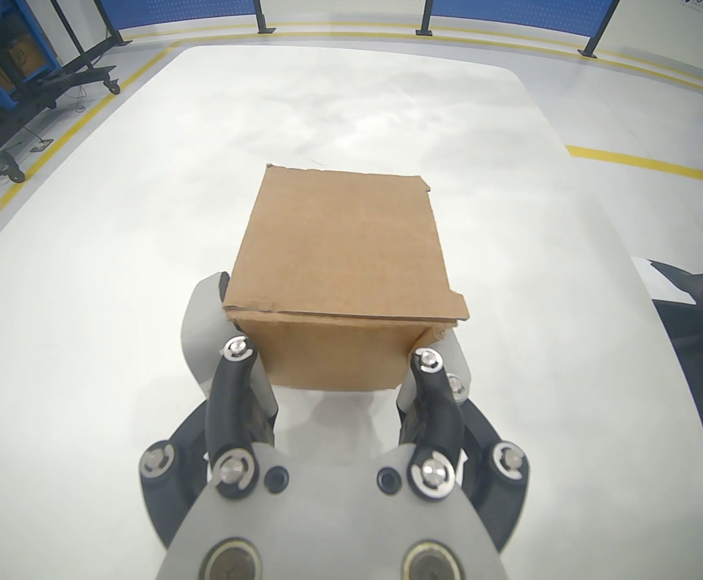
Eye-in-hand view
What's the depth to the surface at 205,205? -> about 9.5 in
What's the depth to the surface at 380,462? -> about 2.4 in
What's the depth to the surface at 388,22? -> about 84.3 in
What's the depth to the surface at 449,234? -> about 9.0 in
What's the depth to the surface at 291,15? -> about 84.8 in
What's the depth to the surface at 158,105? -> about 13.4 in
